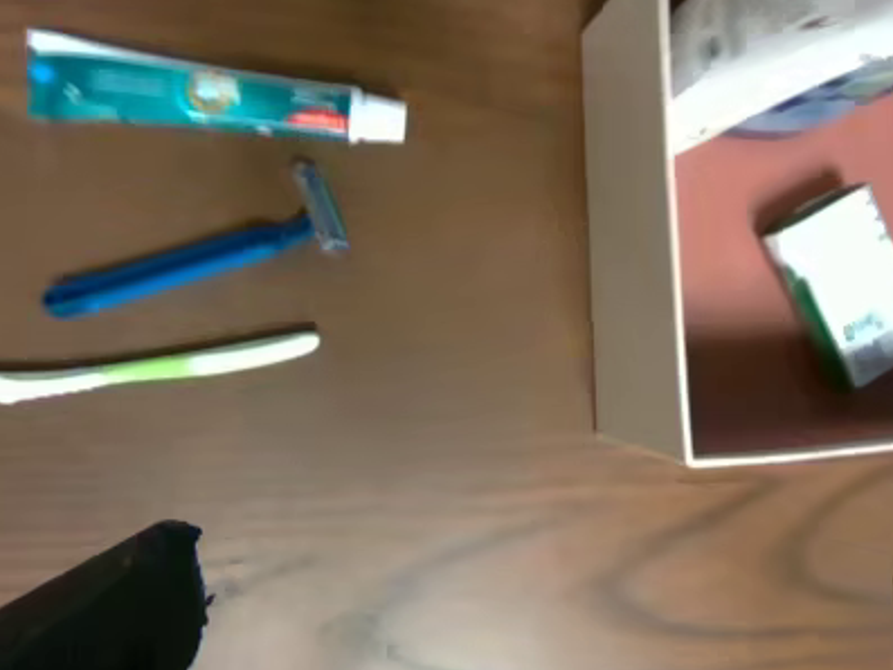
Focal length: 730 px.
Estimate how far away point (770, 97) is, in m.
0.244
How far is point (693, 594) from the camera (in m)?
0.347
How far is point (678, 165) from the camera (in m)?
0.359
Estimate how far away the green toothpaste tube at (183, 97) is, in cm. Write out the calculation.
Real size ≈ 14.5 cm
Edges: (28, 72), (403, 134)
Apparent size = √((403 - 28)² + (134 - 72)²) = 380 px
Depth = focal length × real size / apparent size = 730 × 14.5 / 380 = 27.9 cm
